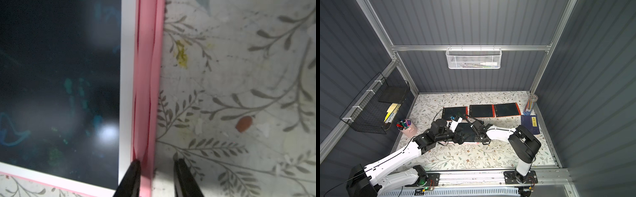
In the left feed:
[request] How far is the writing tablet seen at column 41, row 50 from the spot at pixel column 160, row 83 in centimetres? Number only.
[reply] 8.1
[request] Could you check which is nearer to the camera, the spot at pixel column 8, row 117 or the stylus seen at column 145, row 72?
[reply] stylus seen at column 145, row 72
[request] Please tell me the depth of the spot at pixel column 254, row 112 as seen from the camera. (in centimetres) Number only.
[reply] 8.1
